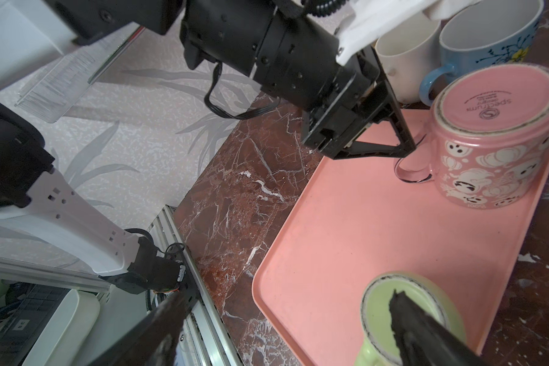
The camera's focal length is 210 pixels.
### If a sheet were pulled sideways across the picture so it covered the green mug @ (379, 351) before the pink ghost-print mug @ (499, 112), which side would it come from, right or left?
left

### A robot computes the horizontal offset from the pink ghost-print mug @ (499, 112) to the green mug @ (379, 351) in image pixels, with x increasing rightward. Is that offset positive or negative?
negative

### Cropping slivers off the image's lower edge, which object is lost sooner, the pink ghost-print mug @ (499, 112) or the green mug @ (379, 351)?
the green mug

